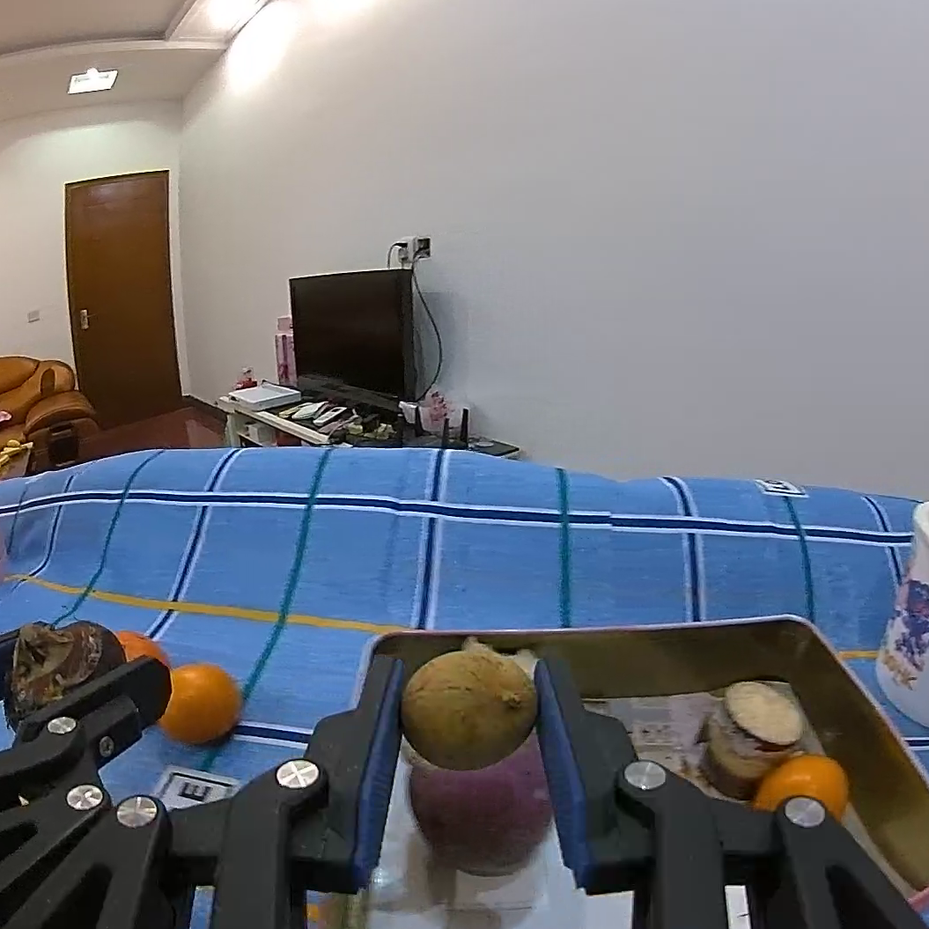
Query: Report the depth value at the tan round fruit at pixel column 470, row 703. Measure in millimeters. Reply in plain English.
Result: The distance from the camera to the tan round fruit at pixel column 470, row 703 comes out to 105 millimetres.
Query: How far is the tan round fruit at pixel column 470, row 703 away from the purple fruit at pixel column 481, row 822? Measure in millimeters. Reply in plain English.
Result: Between the tan round fruit at pixel column 470, row 703 and the purple fruit at pixel column 481, row 822, the distance is 61 millimetres.
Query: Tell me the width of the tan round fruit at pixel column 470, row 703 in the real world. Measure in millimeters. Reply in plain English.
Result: Measured across, the tan round fruit at pixel column 470, row 703 comes to 29 millimetres.
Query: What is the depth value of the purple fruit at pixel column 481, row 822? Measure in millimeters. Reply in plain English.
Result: In camera coordinates, the purple fruit at pixel column 481, row 822 has a depth of 141 millimetres.
